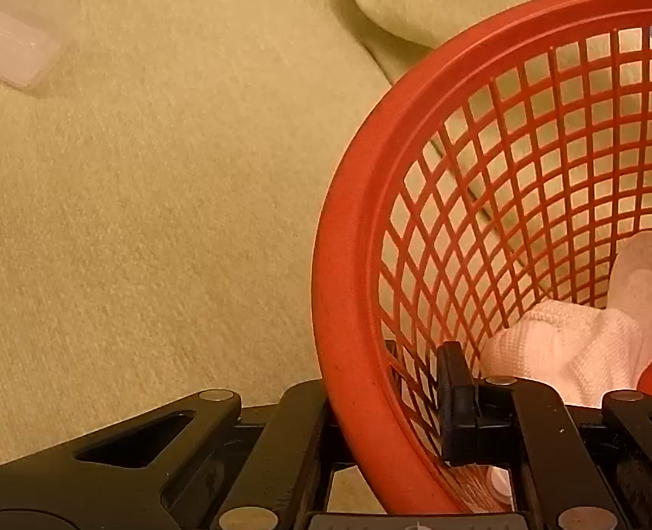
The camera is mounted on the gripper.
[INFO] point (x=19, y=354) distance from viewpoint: 20.1 centimeters
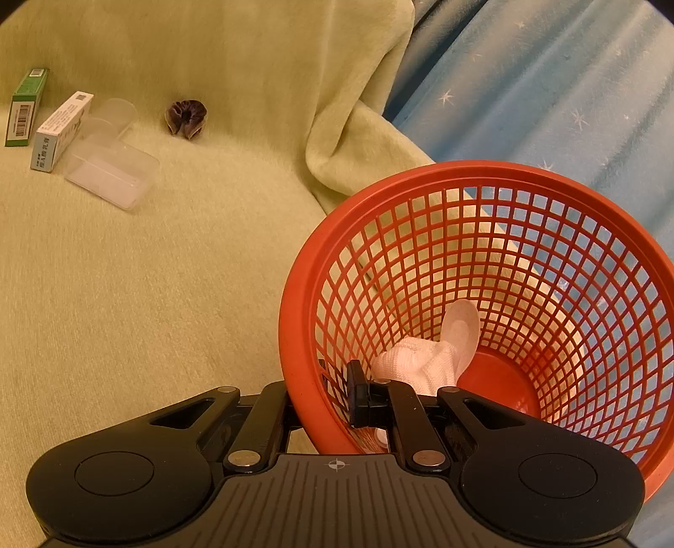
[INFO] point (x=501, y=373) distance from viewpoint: 22.7 centimeters
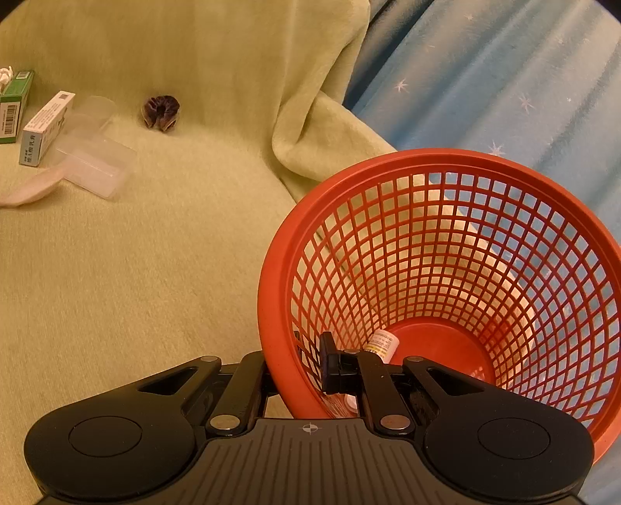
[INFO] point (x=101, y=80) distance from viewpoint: 28.8 centimeters
